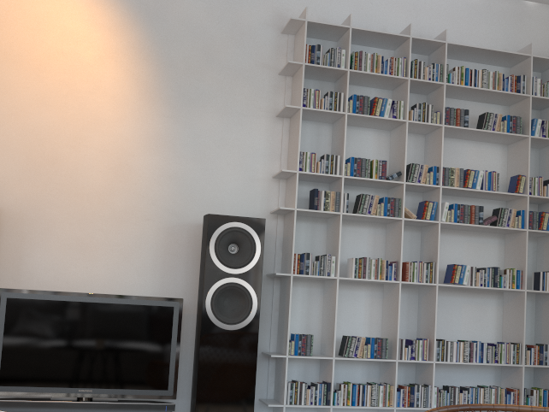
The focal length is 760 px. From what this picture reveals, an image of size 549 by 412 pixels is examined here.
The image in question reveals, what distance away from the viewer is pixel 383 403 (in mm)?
3761

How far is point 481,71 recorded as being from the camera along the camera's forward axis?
13.4ft

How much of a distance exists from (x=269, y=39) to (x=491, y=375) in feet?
7.23

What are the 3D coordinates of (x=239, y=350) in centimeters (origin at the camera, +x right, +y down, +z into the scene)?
(-16, 68, 351)

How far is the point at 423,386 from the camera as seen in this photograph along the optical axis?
384cm

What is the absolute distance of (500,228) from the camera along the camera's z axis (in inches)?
157

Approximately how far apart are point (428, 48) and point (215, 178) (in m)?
1.37

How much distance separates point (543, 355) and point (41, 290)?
2612mm

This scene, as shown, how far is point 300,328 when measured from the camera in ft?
12.9

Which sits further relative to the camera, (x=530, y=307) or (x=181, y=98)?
(x=530, y=307)

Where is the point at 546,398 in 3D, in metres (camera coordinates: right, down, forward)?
(1.46, 1.03, 3.96)

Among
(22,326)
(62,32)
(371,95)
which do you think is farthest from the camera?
(371,95)

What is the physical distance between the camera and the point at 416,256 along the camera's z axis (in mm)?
4108

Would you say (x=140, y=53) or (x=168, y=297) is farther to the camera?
(x=140, y=53)

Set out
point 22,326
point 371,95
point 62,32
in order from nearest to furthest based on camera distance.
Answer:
point 22,326 → point 62,32 → point 371,95

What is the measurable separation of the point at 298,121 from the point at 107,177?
3.25 feet

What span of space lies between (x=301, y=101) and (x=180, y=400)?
1.61 meters

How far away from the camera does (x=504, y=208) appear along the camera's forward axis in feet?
14.0

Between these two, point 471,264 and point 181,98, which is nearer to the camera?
point 181,98

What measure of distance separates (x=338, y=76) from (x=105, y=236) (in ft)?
4.78

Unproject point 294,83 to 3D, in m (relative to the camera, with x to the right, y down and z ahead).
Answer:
(0.11, -0.64, 4.00)

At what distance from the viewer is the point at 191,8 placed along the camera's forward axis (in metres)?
3.99

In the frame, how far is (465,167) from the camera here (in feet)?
13.9
